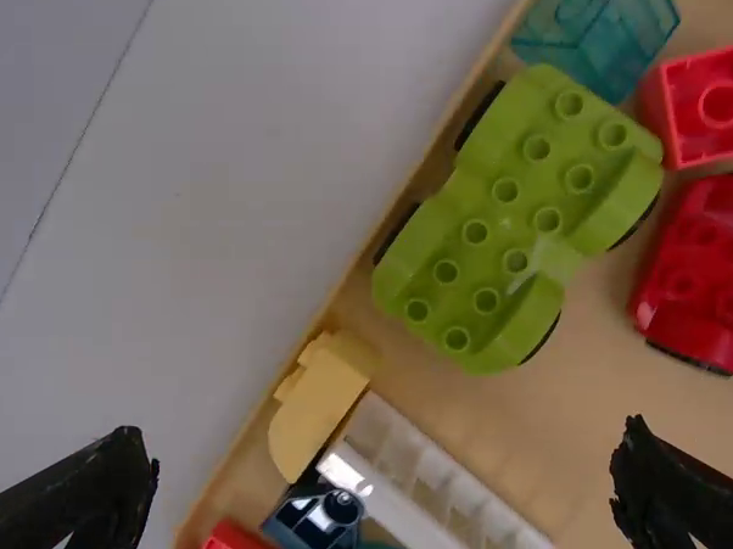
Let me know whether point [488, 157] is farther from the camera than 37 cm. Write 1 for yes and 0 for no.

0

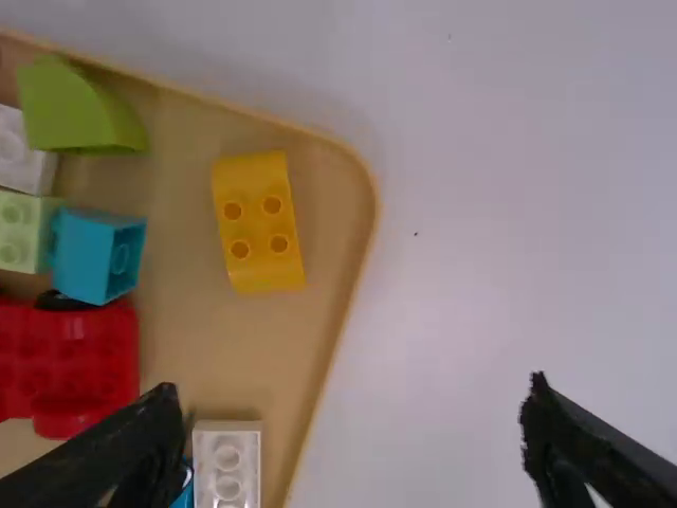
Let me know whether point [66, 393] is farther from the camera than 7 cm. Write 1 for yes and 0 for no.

1

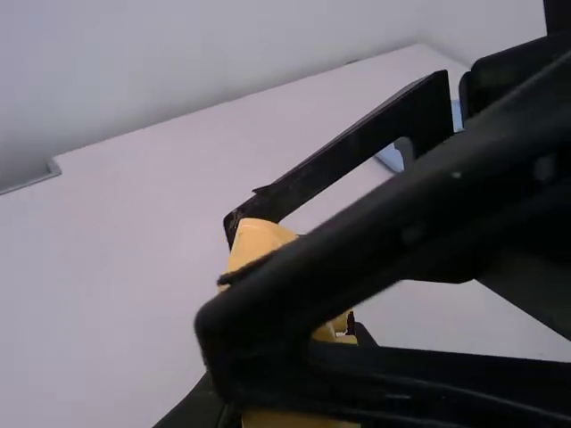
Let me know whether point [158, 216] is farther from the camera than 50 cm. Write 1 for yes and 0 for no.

0

